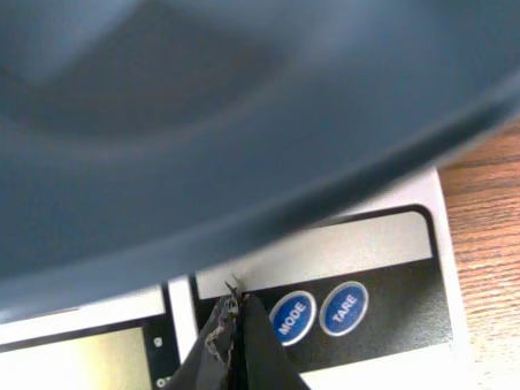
Lining up the fingers on the scale at (114, 343) means moving them three centimetres left and one centimetre down.
Seen from the camera, the scale at (114, 343) lies at a depth of ten centimetres.
